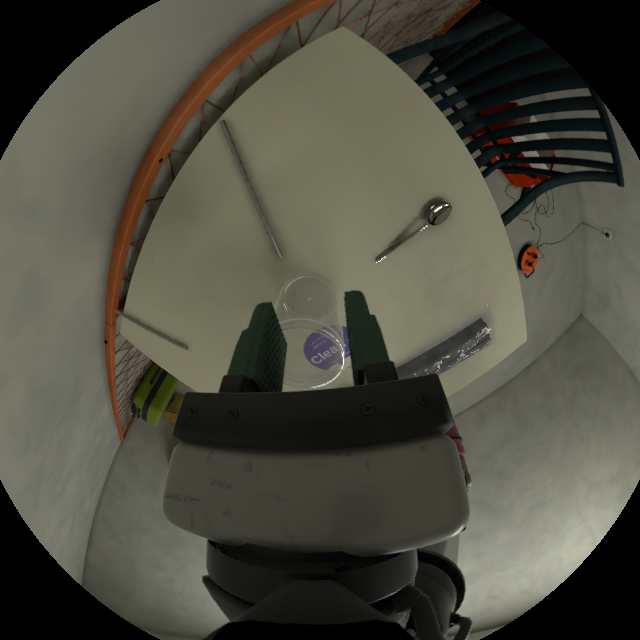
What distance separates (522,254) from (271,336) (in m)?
1.608

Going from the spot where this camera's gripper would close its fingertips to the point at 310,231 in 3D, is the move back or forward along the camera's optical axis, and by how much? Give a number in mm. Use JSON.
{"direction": "forward", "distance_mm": 139}

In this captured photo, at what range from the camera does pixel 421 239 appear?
270mm

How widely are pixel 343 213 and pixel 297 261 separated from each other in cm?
9.2

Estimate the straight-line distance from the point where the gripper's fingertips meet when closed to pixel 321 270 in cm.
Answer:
18.5

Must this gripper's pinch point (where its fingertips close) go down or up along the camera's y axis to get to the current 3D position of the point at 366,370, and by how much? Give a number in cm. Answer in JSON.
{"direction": "down", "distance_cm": 1.8}

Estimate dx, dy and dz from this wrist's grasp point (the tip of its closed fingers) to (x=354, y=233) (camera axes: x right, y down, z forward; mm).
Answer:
(51, -116, 139)

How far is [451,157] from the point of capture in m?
0.196

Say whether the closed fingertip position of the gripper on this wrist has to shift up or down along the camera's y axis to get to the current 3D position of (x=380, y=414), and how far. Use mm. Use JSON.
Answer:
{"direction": "down", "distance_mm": 27}

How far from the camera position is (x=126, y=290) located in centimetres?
41.0

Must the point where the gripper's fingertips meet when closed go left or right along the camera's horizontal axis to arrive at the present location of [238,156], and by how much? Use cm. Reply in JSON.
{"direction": "left", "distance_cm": 9.8}

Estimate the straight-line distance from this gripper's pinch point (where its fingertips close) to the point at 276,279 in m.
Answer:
0.198

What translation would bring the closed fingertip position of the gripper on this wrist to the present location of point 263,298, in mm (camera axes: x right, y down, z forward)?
(-84, -34, 197)

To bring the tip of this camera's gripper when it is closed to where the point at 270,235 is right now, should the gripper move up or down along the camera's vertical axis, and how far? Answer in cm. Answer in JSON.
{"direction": "up", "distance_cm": 11.2}

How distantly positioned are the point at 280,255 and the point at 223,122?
208mm

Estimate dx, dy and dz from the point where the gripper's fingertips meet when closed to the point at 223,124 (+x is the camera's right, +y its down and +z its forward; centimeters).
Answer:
(-11.8, -24.8, 4.1)

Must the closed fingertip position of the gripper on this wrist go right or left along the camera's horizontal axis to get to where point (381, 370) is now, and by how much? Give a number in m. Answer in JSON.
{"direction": "right", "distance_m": 0.026}

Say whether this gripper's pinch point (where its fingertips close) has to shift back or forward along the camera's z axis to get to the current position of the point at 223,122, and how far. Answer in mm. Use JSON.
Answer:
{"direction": "forward", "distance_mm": 40}

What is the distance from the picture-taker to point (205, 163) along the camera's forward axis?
208 millimetres

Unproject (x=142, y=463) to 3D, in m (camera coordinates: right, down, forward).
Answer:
(-1.644, 1.329, 1.188)
